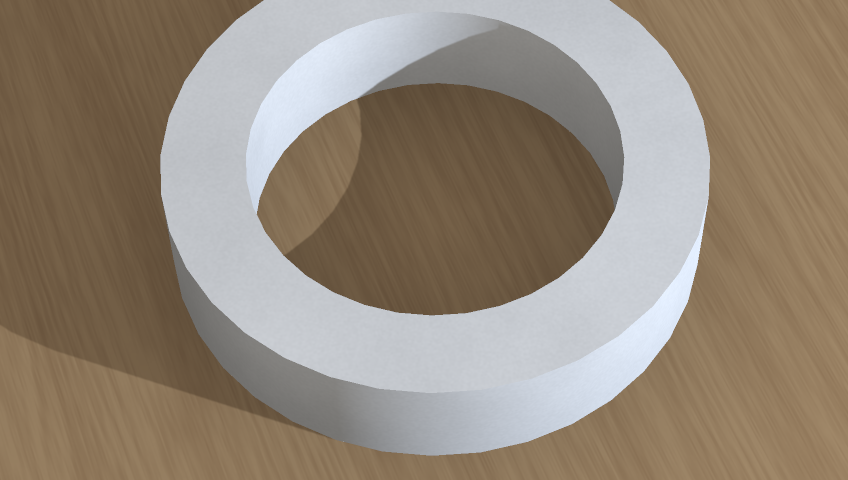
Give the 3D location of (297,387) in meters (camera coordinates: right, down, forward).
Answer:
(-0.024, 0.028, 0.413)

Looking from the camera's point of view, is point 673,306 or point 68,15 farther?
point 68,15

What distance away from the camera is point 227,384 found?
431 millimetres

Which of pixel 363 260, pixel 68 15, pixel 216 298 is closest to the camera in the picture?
pixel 216 298

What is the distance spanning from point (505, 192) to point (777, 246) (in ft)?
0.190

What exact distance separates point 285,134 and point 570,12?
66mm

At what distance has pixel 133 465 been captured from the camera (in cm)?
42.0

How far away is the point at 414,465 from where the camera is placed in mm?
420

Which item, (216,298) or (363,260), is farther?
(363,260)

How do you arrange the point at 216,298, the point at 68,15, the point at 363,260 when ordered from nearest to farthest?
the point at 216,298 → the point at 363,260 → the point at 68,15

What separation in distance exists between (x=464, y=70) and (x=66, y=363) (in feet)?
0.353

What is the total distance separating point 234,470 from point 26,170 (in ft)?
0.287

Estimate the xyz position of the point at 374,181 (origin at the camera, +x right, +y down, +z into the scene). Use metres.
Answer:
(-0.011, -0.012, 0.459)

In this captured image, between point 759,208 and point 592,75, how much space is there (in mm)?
46

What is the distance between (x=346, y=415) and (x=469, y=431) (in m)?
0.024

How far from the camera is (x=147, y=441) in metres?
0.423

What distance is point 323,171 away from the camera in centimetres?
46.0

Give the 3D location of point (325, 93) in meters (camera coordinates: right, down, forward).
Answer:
(-0.021, -0.032, 0.464)

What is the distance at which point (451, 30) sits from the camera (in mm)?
459

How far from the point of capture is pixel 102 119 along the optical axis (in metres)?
0.469

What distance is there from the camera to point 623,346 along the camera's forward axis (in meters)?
0.413

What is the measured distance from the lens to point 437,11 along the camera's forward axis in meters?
0.454
